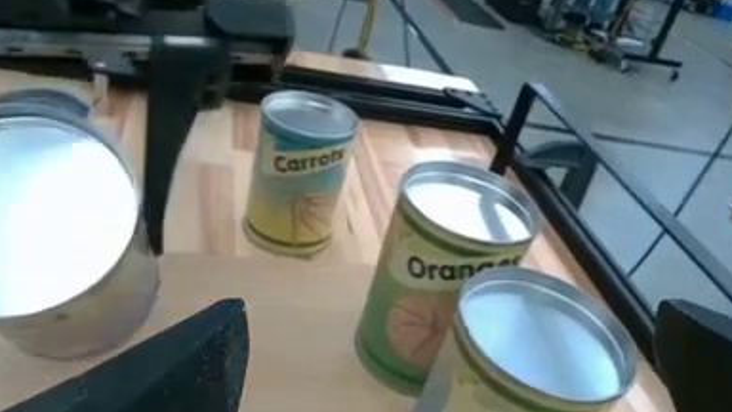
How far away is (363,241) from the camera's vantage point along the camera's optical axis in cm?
49.0

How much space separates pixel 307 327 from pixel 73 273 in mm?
164

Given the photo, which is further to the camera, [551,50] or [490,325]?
[551,50]

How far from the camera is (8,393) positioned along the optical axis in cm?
26.5

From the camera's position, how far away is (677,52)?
454.3 cm

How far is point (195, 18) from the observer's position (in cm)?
24.4

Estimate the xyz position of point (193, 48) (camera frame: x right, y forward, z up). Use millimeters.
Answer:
(-65, 238, 59)

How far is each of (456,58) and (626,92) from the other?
3.543 feet

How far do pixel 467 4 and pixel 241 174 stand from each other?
13.176 ft

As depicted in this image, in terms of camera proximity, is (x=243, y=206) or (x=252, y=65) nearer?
(x=252, y=65)

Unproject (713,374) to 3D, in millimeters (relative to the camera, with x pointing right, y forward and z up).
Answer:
(51, 86, -25)

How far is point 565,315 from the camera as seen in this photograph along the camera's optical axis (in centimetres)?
23.3

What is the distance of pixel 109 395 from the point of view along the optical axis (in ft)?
0.232

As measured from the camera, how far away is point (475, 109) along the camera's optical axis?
73.2cm

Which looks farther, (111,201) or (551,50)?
(551,50)

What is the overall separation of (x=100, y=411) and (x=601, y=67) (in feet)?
13.779

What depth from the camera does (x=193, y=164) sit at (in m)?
0.528

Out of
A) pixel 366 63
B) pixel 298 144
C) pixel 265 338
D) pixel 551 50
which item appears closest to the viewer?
pixel 265 338

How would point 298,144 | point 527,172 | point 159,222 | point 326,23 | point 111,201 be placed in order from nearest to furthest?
1. point 111,201
2. point 159,222
3. point 298,144
4. point 527,172
5. point 326,23

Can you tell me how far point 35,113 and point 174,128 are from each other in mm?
51

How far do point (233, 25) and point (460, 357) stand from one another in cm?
15.0

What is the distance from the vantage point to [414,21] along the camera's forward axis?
3700mm

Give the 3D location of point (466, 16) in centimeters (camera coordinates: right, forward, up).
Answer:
(65.9, 400.8, 123.8)
